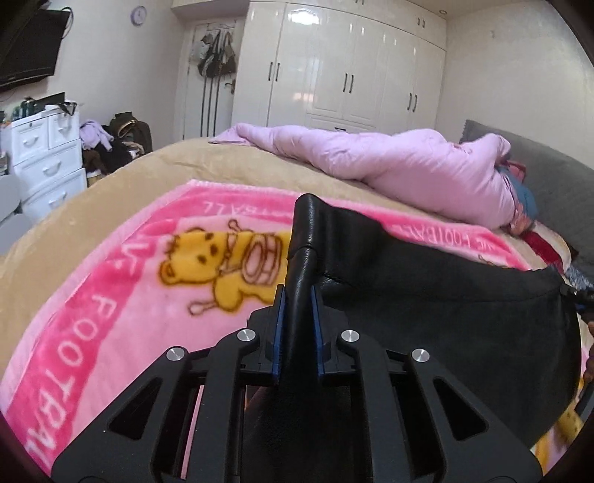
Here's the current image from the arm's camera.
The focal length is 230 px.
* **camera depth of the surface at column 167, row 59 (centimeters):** 185.9
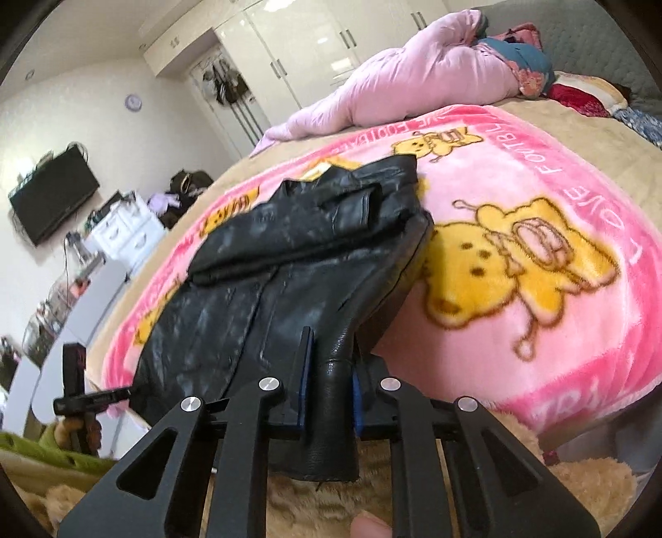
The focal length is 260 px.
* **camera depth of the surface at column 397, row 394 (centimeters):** 7.4
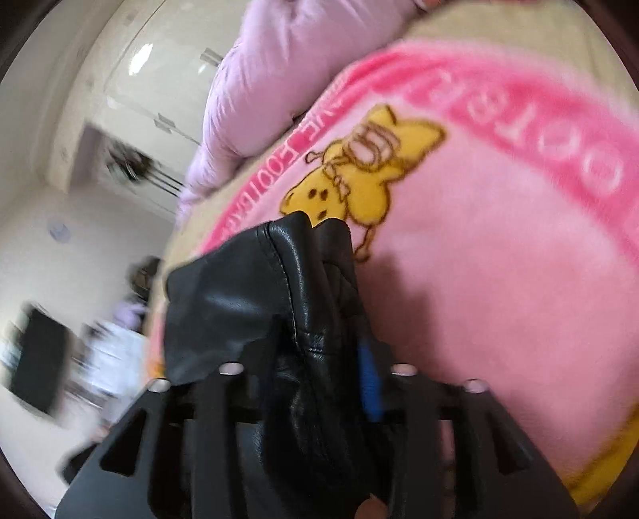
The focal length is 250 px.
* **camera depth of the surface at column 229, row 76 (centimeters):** 42.5
